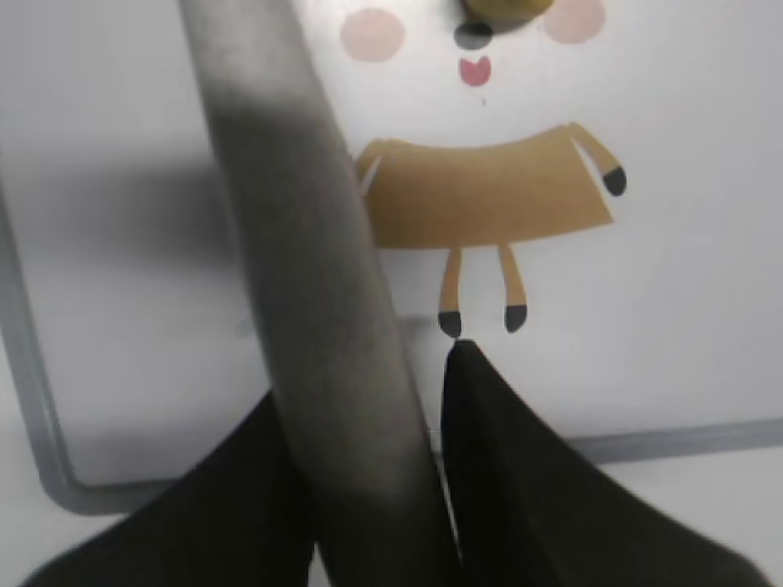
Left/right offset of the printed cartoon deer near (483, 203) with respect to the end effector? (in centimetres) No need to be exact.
Close to 2 cm right.

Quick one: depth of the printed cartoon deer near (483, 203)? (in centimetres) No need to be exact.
It's 14 cm away.

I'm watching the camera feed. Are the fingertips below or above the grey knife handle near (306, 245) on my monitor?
In the image, the fingertips are below the grey knife handle near (306, 245).

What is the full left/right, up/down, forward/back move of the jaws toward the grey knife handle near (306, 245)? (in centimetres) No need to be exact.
The grey knife handle near (306, 245) is 1 cm left, 4 cm up and 2 cm back.

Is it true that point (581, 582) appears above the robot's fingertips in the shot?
No.

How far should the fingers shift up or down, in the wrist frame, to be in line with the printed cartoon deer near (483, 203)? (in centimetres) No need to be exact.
3 cm up relative to the gripper axis.

